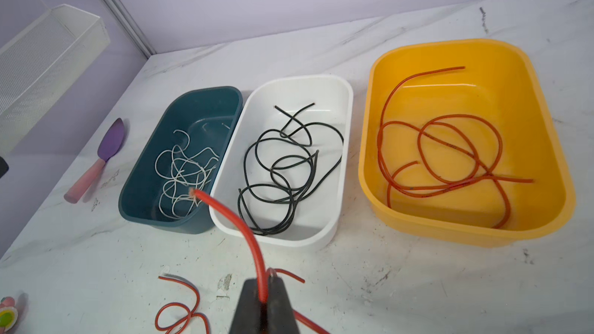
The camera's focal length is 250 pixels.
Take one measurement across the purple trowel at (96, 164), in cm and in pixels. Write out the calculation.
Real size: about 19.4 cm
Edges: (71, 203), (123, 124)
Size in pixels = sqrt((123 - 71)^2 + (203 - 124)^2) = 95 px
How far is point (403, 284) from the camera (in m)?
0.26
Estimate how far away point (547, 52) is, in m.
0.35
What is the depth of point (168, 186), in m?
0.45
